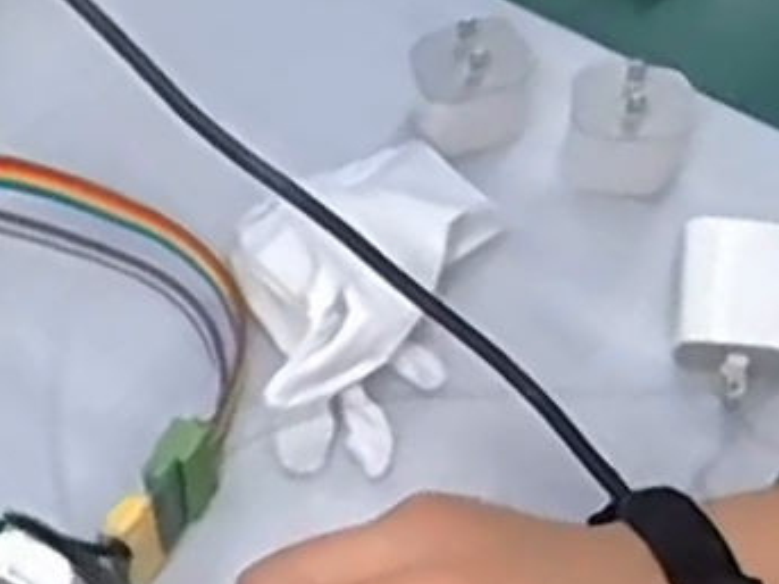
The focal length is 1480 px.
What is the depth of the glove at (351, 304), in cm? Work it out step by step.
Edge pixels: (380, 149), (380, 478)
True span ≈ 11.3 cm
Span in pixels = 478 - 149 = 329 px
Distance = focal length · true span / span in pixels = 1480 · 11.3 / 329 = 50.8 cm
